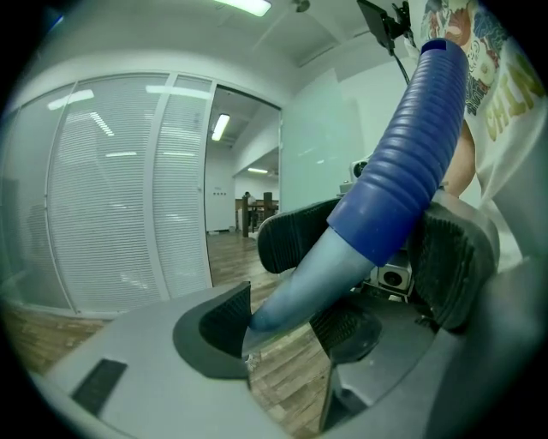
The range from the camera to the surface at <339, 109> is 2.7 feet.
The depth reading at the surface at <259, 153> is 9.6 feet.
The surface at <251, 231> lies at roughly 14.5 feet from the camera.
